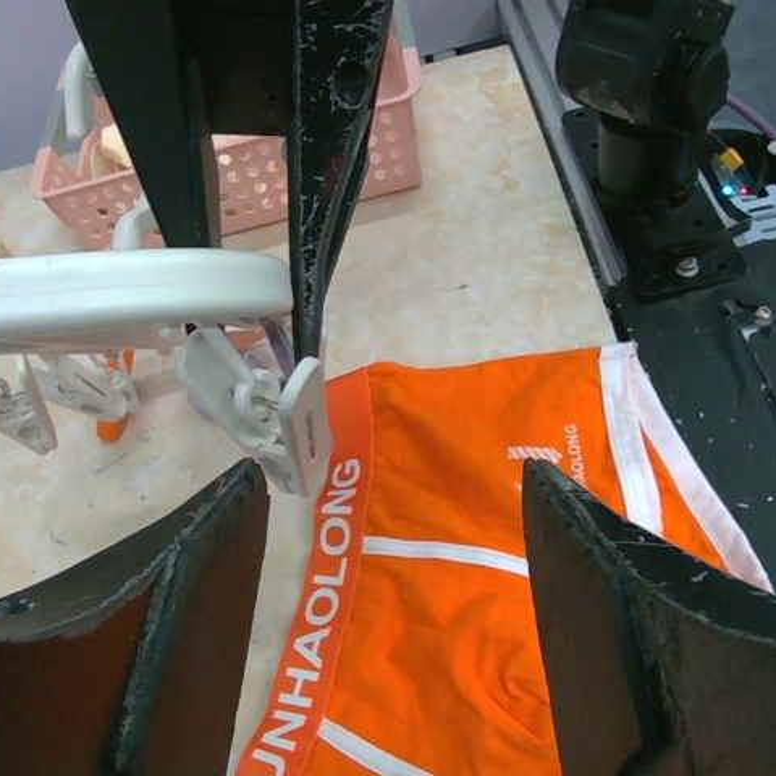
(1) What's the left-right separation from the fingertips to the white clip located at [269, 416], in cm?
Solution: left by 2.7 cm
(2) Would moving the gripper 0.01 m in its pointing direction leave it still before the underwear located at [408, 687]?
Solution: yes
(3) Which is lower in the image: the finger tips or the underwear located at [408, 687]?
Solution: the underwear located at [408, 687]
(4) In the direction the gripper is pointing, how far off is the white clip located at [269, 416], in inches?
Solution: 0.5 in
